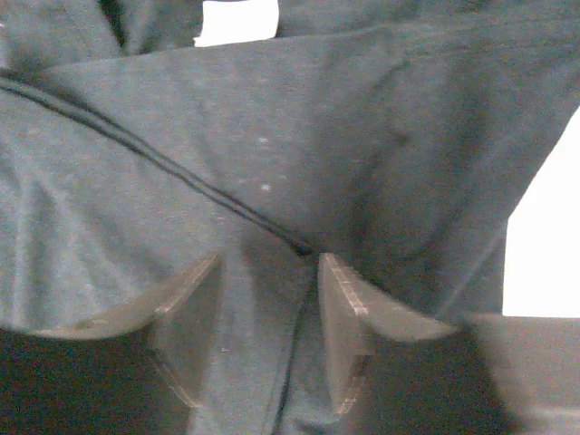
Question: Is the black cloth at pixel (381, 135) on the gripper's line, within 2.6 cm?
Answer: no

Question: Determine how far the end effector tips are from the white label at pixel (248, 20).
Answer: 9.8 cm, roughly.

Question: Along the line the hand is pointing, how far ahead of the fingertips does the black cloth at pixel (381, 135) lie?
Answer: The black cloth at pixel (381, 135): 3.4 cm.

